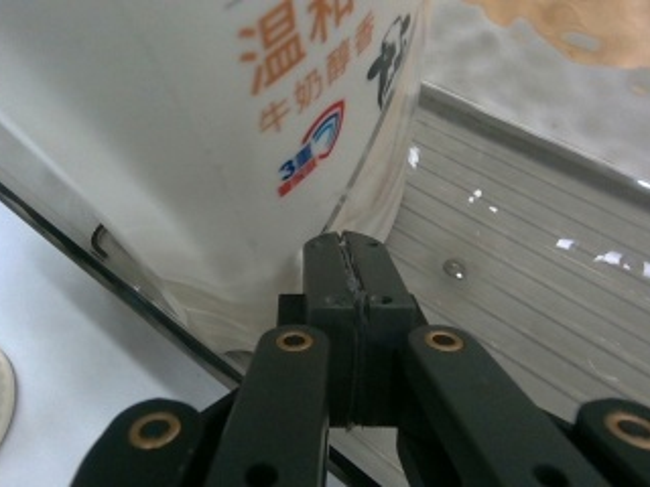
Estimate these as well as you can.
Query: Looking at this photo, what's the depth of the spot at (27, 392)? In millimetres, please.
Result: about 154 millimetres
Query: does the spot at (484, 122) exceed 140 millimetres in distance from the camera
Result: yes
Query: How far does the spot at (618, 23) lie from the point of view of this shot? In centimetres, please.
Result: about 13.9 centimetres
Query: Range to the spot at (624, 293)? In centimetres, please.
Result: about 15.8 centimetres
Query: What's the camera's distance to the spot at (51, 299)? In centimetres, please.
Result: about 16.9 centimetres
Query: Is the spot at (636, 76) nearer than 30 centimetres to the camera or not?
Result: yes
